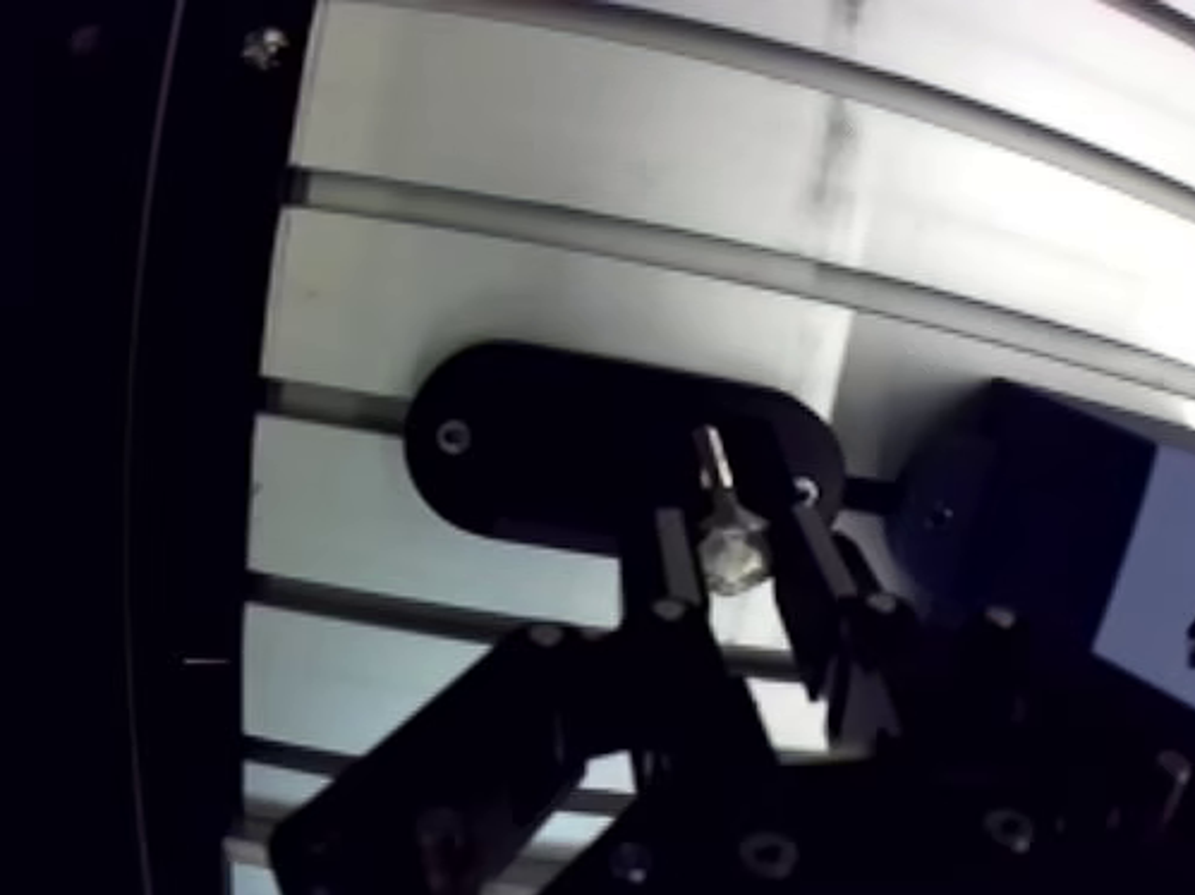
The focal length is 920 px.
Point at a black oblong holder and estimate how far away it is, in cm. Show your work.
Location: (549, 429)
Endpoints: (406, 423), (840, 495)
Size in pixels = sqrt((840 - 406)^2 + (495 - 423)^2) = 440 px
Actual size: about 10.3 cm
Distance = focal length * actual size / size in pixels = 920 * 10.3 / 440 = 21.5 cm
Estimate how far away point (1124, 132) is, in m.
0.204
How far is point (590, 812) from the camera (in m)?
0.247
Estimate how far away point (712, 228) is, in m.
0.206
